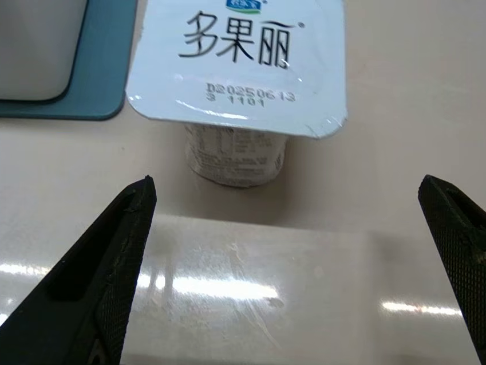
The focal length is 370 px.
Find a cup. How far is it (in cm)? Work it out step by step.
Position in the image: (237, 74)
Edge pixels: (126, 93), (346, 93)
Span in the image = 346 − 126 = 220 px
Real span ≈ 6.8 cm
Depth = focal length × real span / span in the image = 370 × 6.8 / 220 = 11.4 cm
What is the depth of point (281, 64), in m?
0.12
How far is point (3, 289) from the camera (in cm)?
14.1
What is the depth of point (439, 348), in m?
0.15
